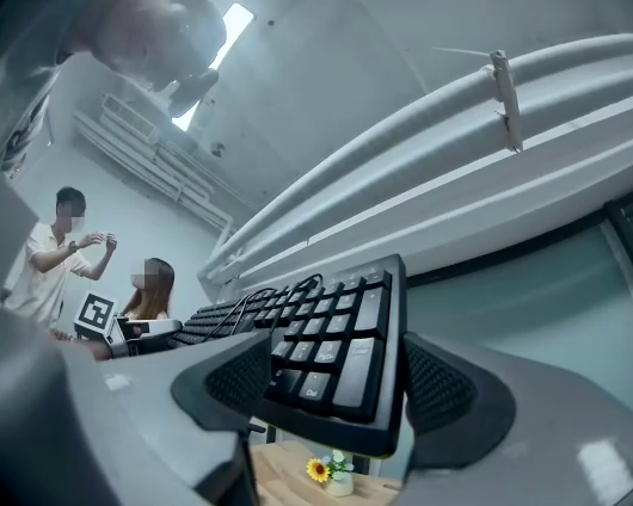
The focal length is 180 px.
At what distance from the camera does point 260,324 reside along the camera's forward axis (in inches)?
5.52

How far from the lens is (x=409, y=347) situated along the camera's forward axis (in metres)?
0.078

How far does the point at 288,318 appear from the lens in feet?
0.414

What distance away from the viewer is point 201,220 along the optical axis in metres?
2.568

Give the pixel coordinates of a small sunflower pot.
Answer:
[331,471]

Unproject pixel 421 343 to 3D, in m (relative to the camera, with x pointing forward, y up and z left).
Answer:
(0.071, -0.043, -0.048)

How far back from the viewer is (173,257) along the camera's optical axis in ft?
7.143

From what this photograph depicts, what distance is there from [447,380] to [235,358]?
0.274 ft

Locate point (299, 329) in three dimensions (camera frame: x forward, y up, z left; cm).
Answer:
(11.2, -5.0, 1.2)

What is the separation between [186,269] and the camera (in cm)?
227.1

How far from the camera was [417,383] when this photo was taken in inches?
2.68

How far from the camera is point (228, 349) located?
0.069 m
